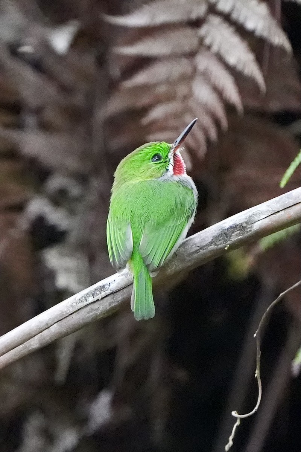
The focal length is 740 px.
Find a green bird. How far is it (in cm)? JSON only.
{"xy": [149, 214], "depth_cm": 35.3}
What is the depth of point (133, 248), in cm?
34.2
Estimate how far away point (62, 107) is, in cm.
42.4
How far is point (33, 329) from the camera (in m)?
0.320
